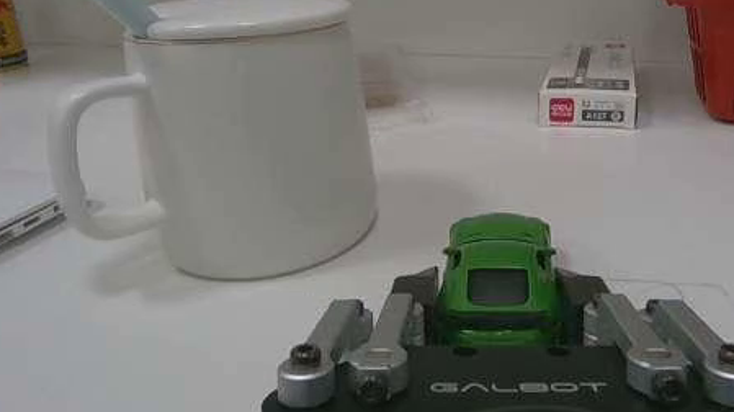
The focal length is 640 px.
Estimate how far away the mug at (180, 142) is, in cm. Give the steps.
Real size ≈ 11.1 cm
Edge pixels: (50, 156), (367, 124)
Size in pixels = sqrt((367 - 50)^2 + (156 - 124)^2) = 319 px
Depth = focal length * real size / size in pixels = 640 * 11.1 / 319 = 22.3 cm
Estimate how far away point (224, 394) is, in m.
0.185
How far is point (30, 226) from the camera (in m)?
0.280
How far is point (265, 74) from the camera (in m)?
0.218
